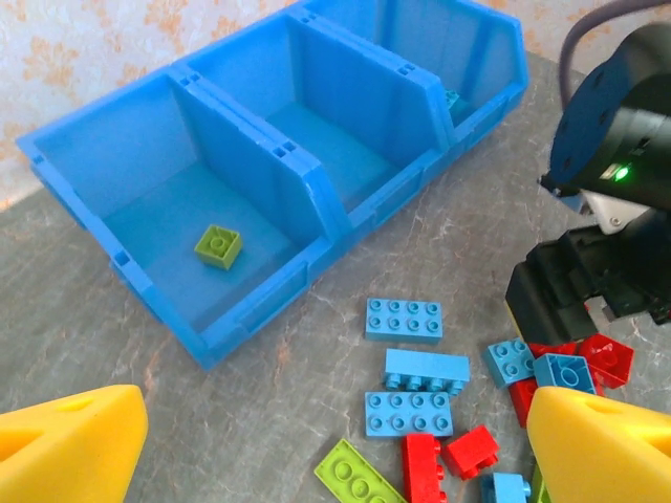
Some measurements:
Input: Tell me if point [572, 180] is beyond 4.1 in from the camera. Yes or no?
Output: yes
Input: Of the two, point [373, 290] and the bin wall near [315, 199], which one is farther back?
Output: Point [373, 290] is deeper.
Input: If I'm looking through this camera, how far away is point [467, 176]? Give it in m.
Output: 0.47 m, roughly.
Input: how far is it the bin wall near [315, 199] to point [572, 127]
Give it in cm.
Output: It's about 18 cm.
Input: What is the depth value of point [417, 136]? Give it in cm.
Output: Roughly 42 cm.
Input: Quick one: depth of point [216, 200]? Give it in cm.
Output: Maybe 44 cm.
